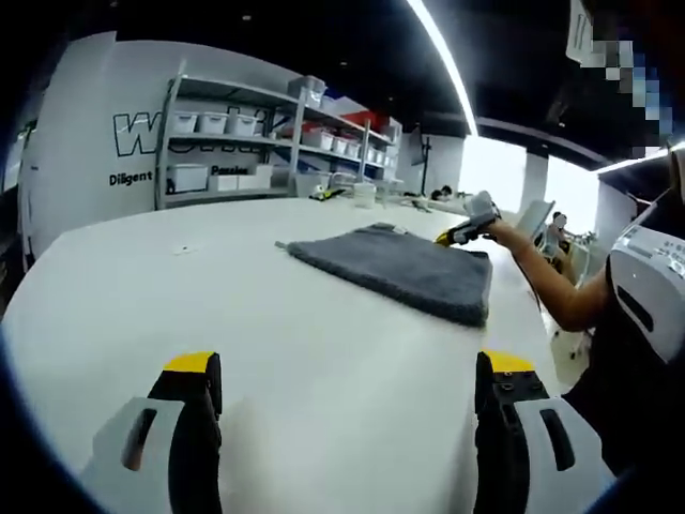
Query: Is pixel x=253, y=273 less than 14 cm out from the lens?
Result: Nope
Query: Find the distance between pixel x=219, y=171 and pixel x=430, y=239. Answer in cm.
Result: About 267.2 cm
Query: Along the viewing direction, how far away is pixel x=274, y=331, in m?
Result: About 0.202 m
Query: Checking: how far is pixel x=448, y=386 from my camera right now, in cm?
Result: About 15.4 cm
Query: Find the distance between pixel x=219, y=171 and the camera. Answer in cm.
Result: About 235.2 cm
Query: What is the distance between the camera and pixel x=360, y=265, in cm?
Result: About 35.0 cm
